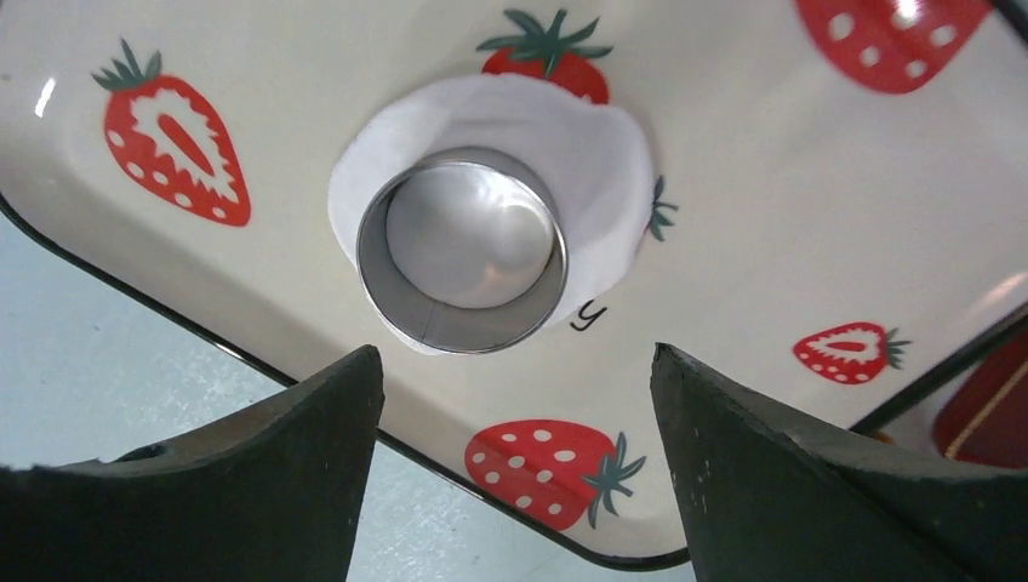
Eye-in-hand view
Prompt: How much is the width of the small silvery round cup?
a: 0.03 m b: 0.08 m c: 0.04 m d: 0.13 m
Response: b: 0.08 m

